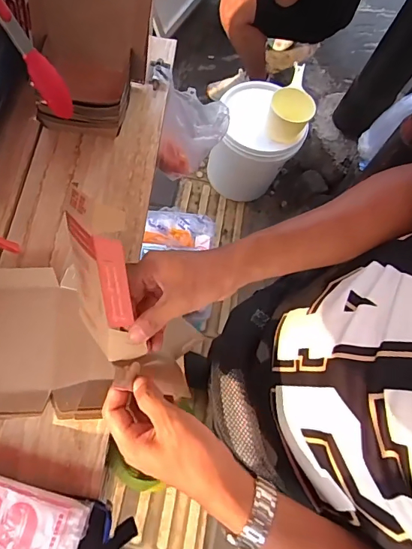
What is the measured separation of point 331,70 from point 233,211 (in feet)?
2.535

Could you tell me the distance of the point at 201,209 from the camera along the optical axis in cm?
157.2

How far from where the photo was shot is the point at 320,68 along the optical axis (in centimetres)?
171.2

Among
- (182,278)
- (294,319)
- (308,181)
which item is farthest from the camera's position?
(308,181)

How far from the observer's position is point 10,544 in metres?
0.465

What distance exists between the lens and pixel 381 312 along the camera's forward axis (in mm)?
367

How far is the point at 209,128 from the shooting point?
0.801m

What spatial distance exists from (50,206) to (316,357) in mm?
434

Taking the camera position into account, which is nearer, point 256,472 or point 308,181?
point 256,472

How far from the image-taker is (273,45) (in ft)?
5.522

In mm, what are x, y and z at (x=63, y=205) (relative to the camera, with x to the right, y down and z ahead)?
(-219, -108, 619)

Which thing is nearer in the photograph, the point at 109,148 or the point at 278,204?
the point at 109,148

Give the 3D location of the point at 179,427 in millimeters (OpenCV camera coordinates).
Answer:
(-24, 129, 388)

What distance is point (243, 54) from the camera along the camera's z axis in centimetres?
149.6

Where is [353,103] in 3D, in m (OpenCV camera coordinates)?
(0.484, -0.569, 1.343)

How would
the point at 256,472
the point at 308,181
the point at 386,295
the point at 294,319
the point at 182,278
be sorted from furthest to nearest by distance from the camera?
1. the point at 308,181
2. the point at 256,472
3. the point at 294,319
4. the point at 182,278
5. the point at 386,295

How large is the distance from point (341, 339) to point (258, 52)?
1423mm

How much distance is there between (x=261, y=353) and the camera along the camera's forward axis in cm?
50.8

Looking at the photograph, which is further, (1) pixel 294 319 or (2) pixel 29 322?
(2) pixel 29 322

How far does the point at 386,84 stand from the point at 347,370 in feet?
3.933

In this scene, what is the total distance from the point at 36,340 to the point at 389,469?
412 millimetres

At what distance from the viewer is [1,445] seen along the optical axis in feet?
1.730

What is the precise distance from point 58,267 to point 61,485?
266 millimetres
